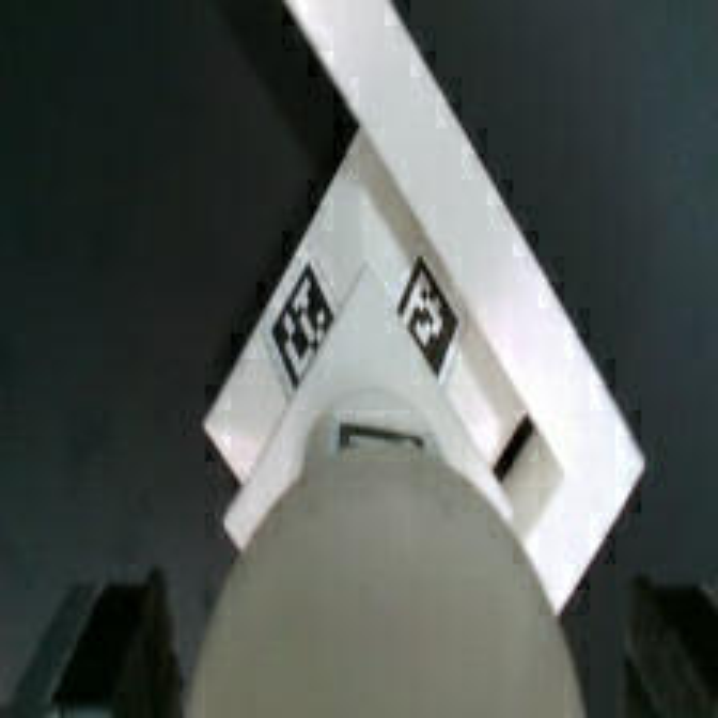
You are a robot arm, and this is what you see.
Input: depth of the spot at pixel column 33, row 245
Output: approximately 188 millimetres
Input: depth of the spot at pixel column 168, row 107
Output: approximately 182 millimetres
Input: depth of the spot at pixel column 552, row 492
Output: approximately 170 millimetres
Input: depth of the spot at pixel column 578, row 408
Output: approximately 167 millimetres
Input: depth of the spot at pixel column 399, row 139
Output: approximately 154 millimetres
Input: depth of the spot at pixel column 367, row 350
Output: approximately 129 millimetres
